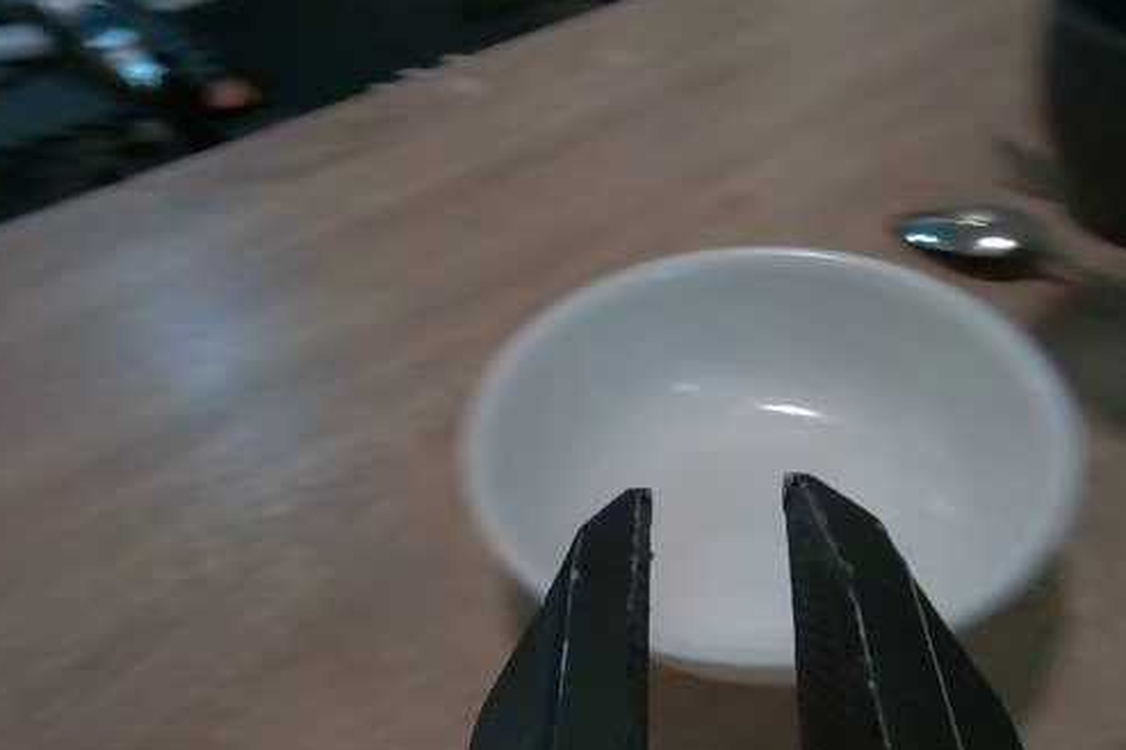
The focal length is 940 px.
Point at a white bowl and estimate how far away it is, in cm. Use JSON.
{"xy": [577, 406], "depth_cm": 27.7}
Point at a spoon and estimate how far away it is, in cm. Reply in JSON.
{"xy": [999, 238], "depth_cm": 36.4}
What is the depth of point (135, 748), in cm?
23.7
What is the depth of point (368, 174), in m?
0.49
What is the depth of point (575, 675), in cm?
7.6
